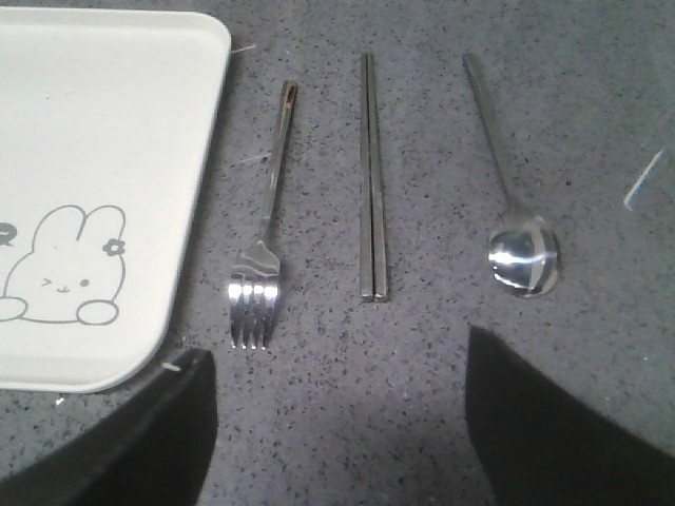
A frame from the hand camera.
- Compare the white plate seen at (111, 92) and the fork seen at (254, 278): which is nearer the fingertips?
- The fork
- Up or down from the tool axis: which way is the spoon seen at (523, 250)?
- Down
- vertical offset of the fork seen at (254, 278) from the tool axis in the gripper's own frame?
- Down 1.6 inches
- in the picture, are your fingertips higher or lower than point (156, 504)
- Higher
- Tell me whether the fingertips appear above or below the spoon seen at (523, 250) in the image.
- Below
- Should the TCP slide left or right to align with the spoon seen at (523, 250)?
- Right
